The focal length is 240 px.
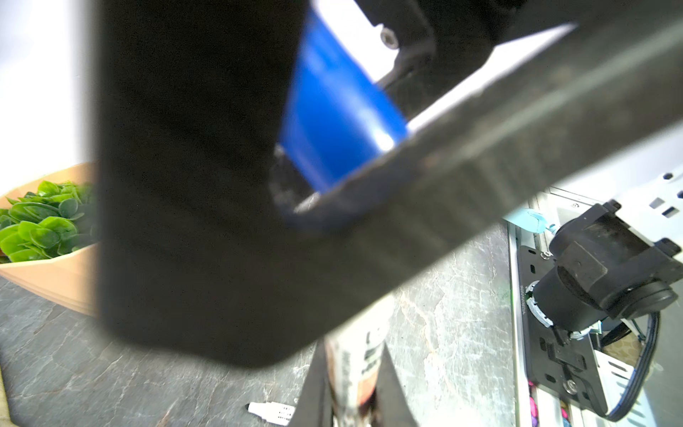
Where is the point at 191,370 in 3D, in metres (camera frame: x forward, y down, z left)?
(0.243, 0.152, 0.156)

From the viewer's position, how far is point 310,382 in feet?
0.208

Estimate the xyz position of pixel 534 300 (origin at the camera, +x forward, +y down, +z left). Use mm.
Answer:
(309, 108, -242)

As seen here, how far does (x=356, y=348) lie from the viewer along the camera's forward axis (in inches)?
2.08

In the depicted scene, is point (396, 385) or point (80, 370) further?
point (80, 370)

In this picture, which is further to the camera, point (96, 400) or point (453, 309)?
point (453, 309)

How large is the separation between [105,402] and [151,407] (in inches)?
1.67

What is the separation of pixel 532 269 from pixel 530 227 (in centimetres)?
7.2

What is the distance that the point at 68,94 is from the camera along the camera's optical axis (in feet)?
1.314

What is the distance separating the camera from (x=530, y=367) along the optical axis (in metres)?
0.264

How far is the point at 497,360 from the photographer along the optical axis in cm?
27.2

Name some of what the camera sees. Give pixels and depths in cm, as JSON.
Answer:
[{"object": "pen", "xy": [360, 343], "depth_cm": 5.2}]

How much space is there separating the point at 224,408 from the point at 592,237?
38.4 cm

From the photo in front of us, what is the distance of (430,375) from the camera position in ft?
0.838

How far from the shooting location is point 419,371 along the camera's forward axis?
0.257m

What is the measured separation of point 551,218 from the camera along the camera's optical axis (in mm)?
448

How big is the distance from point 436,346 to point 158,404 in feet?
0.930

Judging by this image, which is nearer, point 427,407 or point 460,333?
point 427,407
